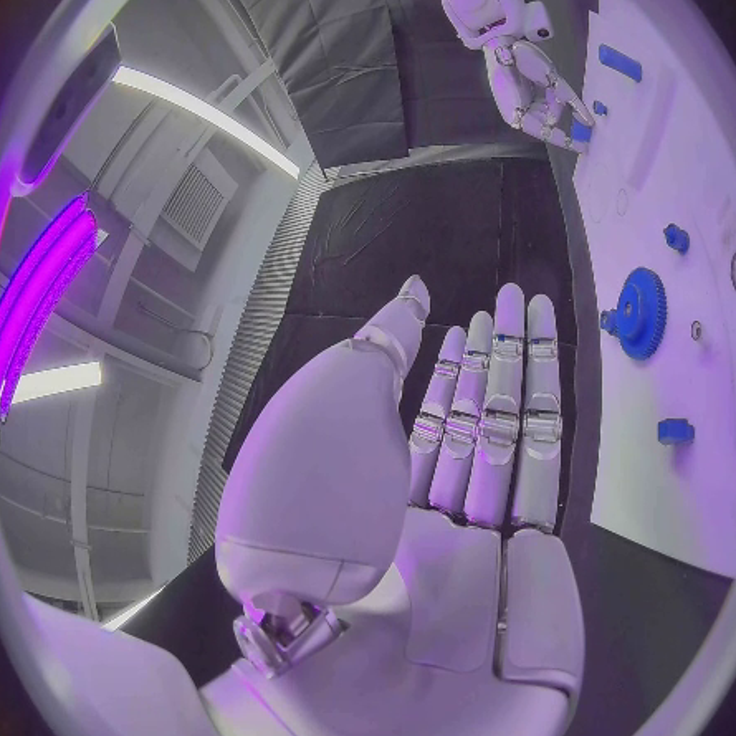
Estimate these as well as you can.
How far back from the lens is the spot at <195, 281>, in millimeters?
About 1657 millimeters.

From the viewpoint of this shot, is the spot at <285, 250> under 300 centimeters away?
yep

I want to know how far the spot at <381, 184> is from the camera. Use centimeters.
Roughly 110 centimeters.

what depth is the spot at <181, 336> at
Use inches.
65 inches.

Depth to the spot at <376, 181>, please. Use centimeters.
Approximately 113 centimeters.

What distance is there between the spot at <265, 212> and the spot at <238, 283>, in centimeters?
Estimated: 60 centimeters.

